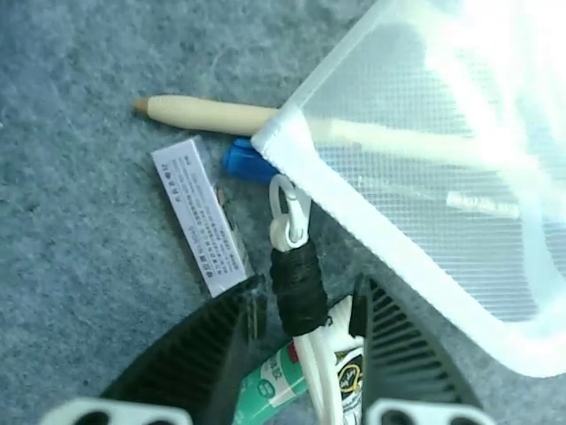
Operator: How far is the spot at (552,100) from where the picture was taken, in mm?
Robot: ~145 mm
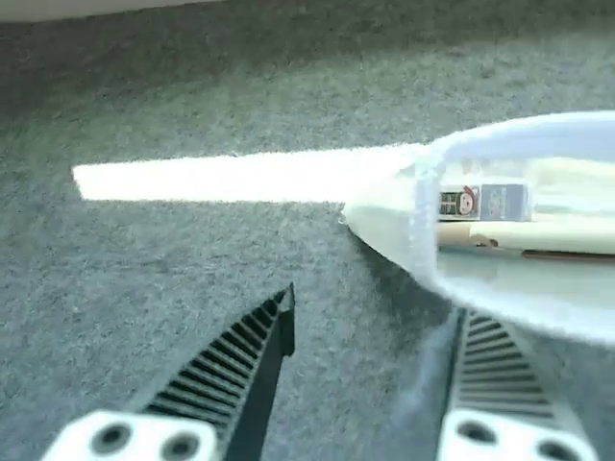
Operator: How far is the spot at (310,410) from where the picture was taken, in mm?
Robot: ~233 mm
